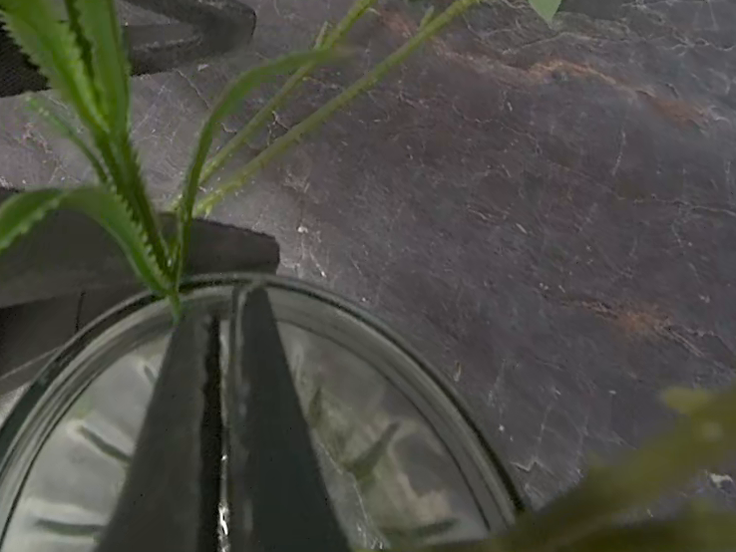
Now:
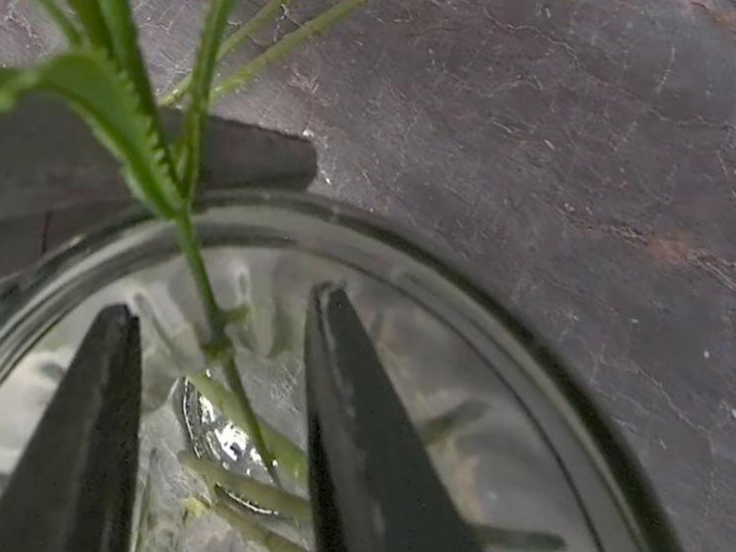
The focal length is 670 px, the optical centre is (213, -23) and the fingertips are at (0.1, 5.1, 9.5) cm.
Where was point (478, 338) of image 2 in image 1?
[393, 374]
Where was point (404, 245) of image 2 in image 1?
[343, 308]
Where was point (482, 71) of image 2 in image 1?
[455, 163]
